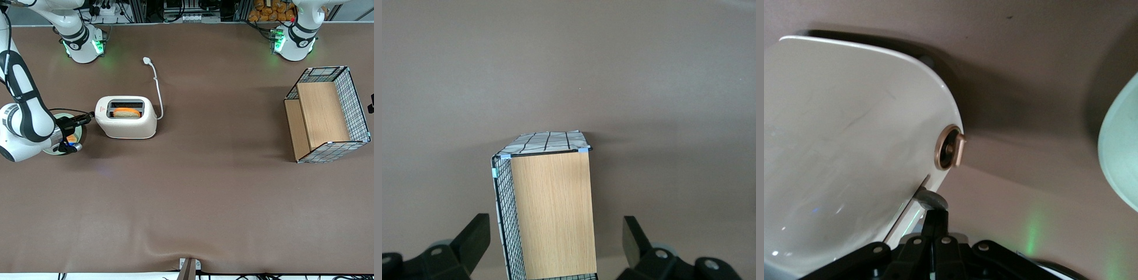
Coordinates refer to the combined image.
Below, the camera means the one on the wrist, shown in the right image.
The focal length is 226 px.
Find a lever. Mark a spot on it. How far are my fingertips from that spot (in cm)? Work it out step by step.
Where the fingertips would meet: at (939, 217), depth ≈ 15.5 cm
Lever: at (958, 151), depth ≈ 18.4 cm
Ahead = object depth - fingertip depth = 18.4 - 15.5 = 2.9 cm
Right of the fingertips ≈ 1.4 cm
Down from the fingertips ≈ -4.4 cm
Total distance = √(ahead² + right² + down²) = √(2.9² + 1.4² + (-4.4)²) = 5.5 cm
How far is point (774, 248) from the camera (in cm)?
10.6
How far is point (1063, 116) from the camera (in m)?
0.163
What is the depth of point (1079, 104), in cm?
15.0
